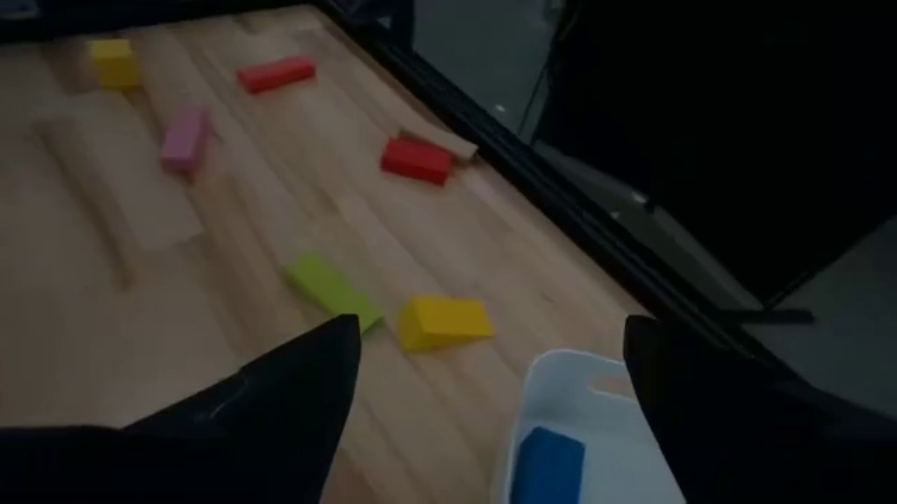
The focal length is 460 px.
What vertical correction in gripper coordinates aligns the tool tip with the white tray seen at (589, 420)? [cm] It's 14.1 centimetres down.
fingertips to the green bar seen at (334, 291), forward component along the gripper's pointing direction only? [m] Looks like 0.185 metres.
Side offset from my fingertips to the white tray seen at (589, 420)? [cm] My estimate is 7.5 centimetres right.
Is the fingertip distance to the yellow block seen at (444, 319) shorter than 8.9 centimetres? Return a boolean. False
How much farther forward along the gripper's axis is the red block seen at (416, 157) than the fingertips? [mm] 320 millimetres or so.
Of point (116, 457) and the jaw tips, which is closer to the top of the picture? The jaw tips are nearer the top of the picture than point (116, 457).
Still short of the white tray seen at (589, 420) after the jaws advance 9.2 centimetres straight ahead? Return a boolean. True
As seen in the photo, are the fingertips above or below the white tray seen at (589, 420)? The fingertips appear above the white tray seen at (589, 420) in the photo.
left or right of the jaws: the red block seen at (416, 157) Left, I think.
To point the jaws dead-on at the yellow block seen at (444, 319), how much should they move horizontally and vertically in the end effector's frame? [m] Move 0.016 metres left and 0.094 metres down.
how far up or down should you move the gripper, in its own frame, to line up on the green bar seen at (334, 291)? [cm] It's 7.7 centimetres down.
